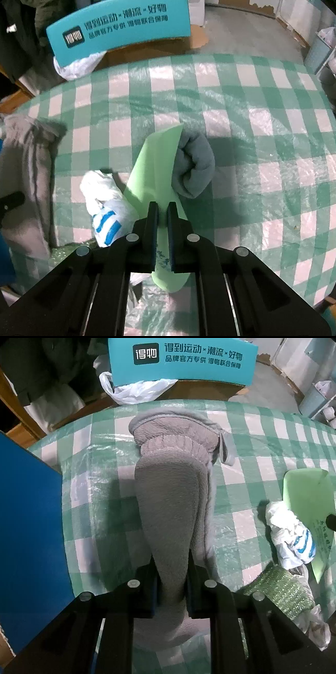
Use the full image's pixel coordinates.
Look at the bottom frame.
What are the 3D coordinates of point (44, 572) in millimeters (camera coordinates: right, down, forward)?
(-110, 57, 100)

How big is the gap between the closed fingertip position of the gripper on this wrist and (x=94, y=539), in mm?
75

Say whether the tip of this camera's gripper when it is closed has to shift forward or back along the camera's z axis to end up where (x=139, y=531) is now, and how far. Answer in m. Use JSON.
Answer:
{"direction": "forward", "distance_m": 0.023}

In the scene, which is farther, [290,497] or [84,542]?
[290,497]

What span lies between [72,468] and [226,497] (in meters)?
0.18

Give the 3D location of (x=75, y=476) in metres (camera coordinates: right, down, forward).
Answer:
(-0.105, -0.034, 0.156)

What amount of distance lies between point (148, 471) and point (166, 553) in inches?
2.15

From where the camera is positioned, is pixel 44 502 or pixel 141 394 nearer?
pixel 44 502

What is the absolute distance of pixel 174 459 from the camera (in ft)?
0.34

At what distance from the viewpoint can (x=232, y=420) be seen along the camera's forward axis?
0.18 meters

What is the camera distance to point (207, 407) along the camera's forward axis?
0.590ft

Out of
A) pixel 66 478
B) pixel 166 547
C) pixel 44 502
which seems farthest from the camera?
pixel 66 478

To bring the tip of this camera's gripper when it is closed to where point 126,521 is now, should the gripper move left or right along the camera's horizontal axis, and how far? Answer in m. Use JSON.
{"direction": "left", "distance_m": 0.042}

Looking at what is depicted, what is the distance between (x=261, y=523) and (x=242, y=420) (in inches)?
5.70

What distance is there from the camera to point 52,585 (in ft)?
0.34

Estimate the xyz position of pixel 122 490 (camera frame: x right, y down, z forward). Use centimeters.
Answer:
(-4.7, -1.6, 15.7)

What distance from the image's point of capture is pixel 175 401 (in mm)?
176

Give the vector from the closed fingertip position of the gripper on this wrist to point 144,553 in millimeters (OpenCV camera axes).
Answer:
(-25, 7, 19)

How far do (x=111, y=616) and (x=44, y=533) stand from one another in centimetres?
11.5

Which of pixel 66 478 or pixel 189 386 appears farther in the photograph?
pixel 189 386

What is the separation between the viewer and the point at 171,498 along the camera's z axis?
10.2 cm

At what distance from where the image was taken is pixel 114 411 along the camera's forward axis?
0.555ft

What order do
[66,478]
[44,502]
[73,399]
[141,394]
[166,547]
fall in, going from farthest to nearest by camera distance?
1. [73,399]
2. [141,394]
3. [66,478]
4. [44,502]
5. [166,547]

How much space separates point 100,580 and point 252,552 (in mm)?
172

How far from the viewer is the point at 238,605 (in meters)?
0.06

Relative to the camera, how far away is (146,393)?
273 millimetres

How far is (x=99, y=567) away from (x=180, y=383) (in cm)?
38.8
